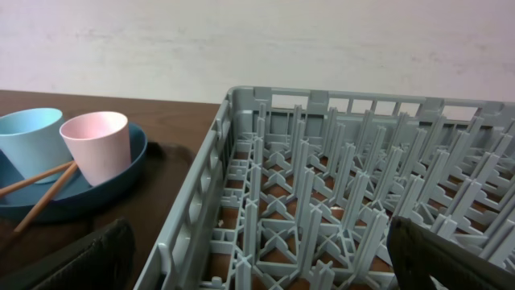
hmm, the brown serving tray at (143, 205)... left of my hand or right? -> left
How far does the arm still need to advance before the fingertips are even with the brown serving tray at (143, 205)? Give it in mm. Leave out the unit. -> 193
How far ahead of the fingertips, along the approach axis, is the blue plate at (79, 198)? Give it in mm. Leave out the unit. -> 156
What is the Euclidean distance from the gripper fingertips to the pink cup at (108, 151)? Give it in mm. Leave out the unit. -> 273
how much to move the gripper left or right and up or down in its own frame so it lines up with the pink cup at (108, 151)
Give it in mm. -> 174 left and 64 down
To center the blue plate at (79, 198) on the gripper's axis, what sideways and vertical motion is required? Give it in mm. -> 190 left and 98 down
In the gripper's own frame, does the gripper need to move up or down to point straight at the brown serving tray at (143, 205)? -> down
